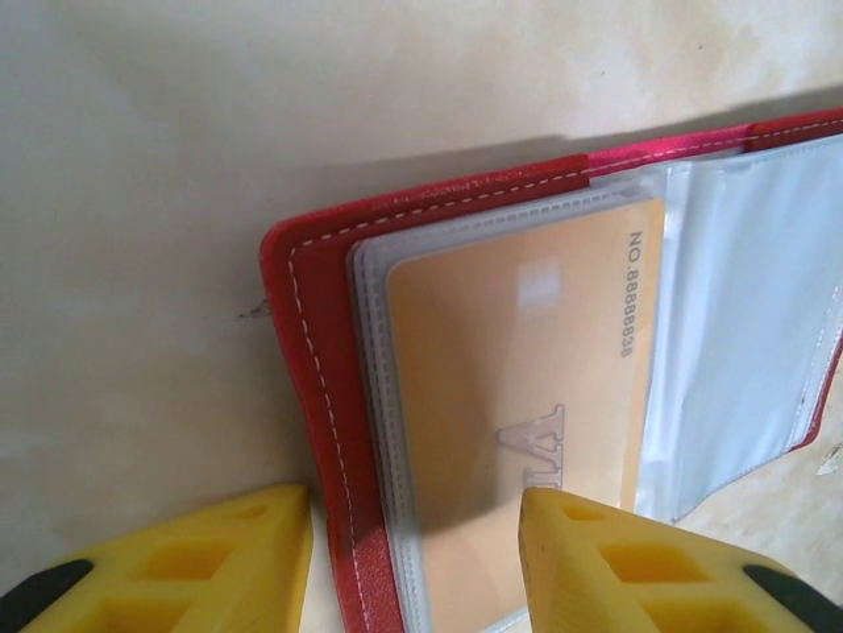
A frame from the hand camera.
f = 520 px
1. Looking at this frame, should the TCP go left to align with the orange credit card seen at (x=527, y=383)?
no
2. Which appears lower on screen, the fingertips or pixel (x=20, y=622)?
pixel (x=20, y=622)
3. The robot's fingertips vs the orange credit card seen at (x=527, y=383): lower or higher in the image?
lower
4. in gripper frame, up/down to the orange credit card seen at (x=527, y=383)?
2.2 centimeters up
